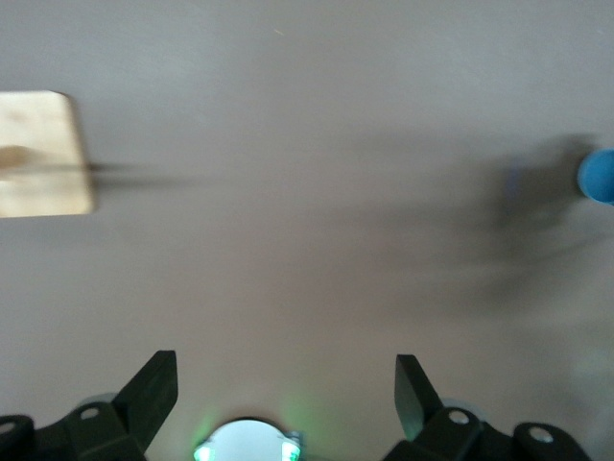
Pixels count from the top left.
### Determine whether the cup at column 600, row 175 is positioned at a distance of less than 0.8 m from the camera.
Yes

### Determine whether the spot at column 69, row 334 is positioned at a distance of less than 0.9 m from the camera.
Yes

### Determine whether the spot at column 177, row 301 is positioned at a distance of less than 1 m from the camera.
Yes

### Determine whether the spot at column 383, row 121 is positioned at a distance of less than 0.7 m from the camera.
Yes

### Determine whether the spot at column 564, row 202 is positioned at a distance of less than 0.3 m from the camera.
No

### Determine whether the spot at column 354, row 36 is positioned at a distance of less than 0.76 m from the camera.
Yes

